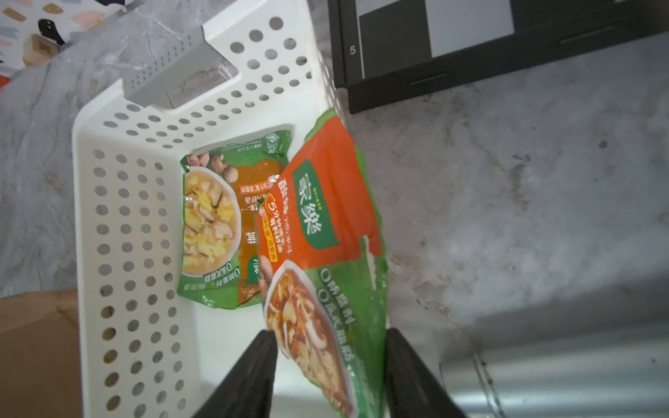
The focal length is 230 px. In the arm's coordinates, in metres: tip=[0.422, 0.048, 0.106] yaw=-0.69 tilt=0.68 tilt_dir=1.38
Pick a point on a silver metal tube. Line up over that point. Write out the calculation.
Silver metal tube: at (598, 375)
Spot straight below the gripper: (373, 294)
Gap right in the picture ~ 0.112 m
Gap up in the picture ~ -0.021 m
Picture right, in the arm's axes = (cos(yaw), sin(yaw)) = (cos(-0.69), sin(-0.69)) = (0.771, -0.637)
Picture up, in the arm's axes = (-sin(yaw), cos(yaw)) = (0.637, 0.771)
Move = gap right * picture right + gap up * picture up = 0.112 * (0.771, -0.637) + (-0.021) * (0.637, 0.771) = (0.073, -0.088) m
Target = tip + move = (0.422, 0.048) + (0.073, -0.088) = (0.495, -0.040) m
Distance to move = sqrt(0.073**2 + (-0.088)**2) = 0.114 m
Lined up before moving (within 0.02 m)? 0.114 >= 0.02, so no
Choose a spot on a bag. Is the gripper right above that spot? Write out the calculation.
Bag: at (231, 175)
Spot straight below the gripper: (373, 294)
Gap right in the picture ~ -0.125 m
Gap up in the picture ~ 0.092 m
Picture right, in the arm's axes = (cos(yaw), sin(yaw)) = (cos(-0.69), sin(-0.69)) = (0.771, -0.637)
Picture up, in the arm's axes = (-sin(yaw), cos(yaw)) = (0.637, 0.771)
Move = gap right * picture right + gap up * picture up = -0.125 * (0.771, -0.637) + 0.092 * (0.637, 0.771) = (-0.038, 0.151) m
Target = tip + move = (0.422, 0.048) + (-0.038, 0.151) = (0.384, 0.199) m
Distance to move = sqrt((-0.038)**2 + 0.151**2) = 0.156 m
Lined up (within 0.02 m)? 0.156 >= 0.02, so no
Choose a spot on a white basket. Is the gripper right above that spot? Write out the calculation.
White basket: at (175, 359)
Spot straight below the gripper: (373, 294)
Gap right in the picture ~ -0.177 m
Gap up in the picture ~ -0.064 m
Picture right, in the arm's axes = (cos(yaw), sin(yaw)) = (cos(-0.69), sin(-0.69)) = (0.771, -0.637)
Picture up, in the arm's axes = (-sin(yaw), cos(yaw)) = (0.637, 0.771)
Move = gap right * picture right + gap up * picture up = -0.177 * (0.771, -0.637) + (-0.064) * (0.637, 0.771) = (-0.177, 0.063) m
Target = tip + move = (0.422, 0.048) + (-0.177, 0.063) = (0.245, 0.111) m
Distance to move = sqrt((-0.177)**2 + 0.063**2) = 0.188 m
Lined up (within 0.02 m)? 0.188 >= 0.02, so no
